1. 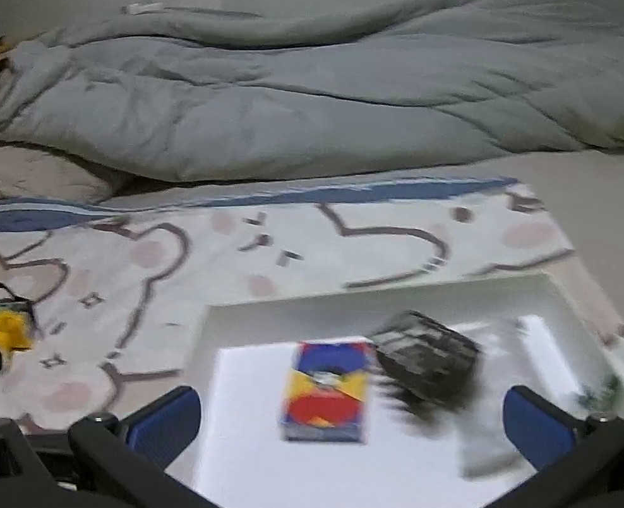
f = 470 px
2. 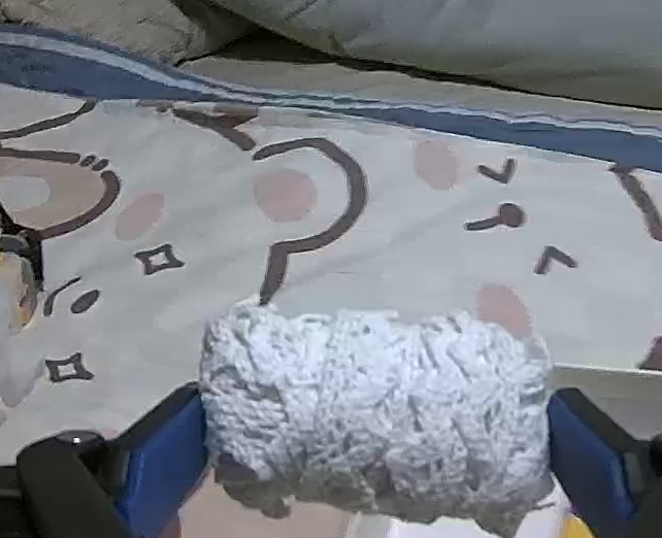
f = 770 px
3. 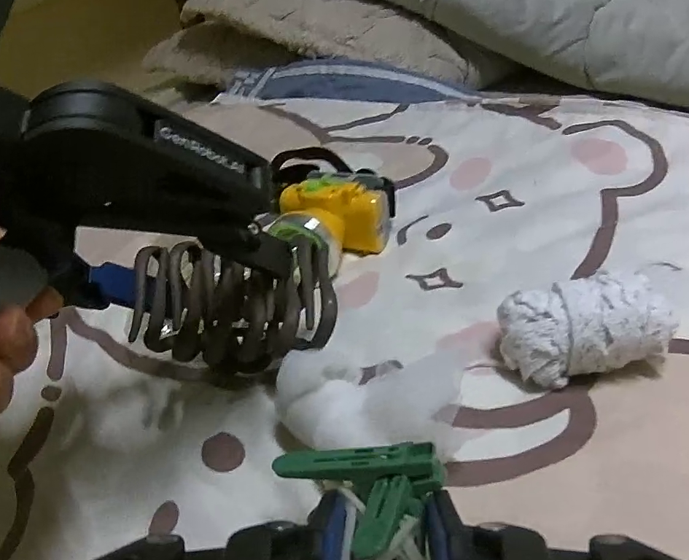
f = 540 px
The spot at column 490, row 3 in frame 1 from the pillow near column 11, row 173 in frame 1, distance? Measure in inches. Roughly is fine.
That's roughly 42 inches.
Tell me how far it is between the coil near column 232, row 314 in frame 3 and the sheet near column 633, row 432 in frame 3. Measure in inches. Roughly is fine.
7 inches or so.
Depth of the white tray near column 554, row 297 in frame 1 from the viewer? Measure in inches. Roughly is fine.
Somewhere near 15 inches.
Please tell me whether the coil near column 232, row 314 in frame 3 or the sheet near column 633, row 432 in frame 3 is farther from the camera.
The coil is farther.
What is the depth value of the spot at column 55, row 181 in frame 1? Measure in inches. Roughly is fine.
Around 29 inches.
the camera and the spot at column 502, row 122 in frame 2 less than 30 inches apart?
yes
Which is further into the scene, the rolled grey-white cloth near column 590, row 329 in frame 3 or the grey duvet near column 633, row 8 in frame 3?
The grey duvet, I'd say.
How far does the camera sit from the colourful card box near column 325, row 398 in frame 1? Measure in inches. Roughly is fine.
Close to 13 inches.
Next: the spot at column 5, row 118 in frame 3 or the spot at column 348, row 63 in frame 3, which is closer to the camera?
The spot at column 5, row 118 in frame 3 sits closer.
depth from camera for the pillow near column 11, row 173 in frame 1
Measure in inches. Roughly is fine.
It's about 28 inches away.
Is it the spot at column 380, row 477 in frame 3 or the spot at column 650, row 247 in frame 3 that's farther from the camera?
My answer is the spot at column 650, row 247 in frame 3.
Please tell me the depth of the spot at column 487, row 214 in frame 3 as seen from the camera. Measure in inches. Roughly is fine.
Depth: 15 inches.
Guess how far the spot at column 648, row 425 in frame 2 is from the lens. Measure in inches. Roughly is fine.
Somewhere near 13 inches.
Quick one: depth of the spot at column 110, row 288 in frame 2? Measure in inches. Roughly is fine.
Depth: 18 inches.
